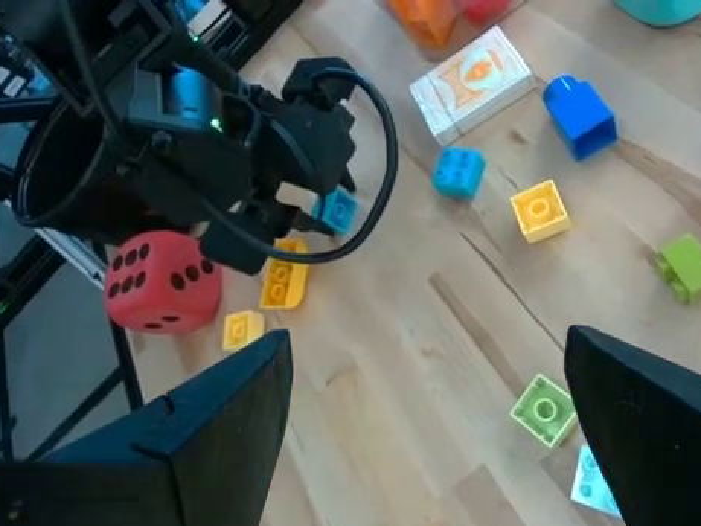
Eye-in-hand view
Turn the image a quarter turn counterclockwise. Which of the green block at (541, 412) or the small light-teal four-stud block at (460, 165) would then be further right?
the green block
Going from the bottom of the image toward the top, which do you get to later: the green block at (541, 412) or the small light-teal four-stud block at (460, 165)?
the small light-teal four-stud block
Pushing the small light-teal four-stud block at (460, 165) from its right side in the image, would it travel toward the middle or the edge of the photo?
the middle
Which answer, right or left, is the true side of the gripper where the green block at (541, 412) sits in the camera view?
right
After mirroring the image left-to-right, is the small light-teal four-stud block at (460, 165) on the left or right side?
left
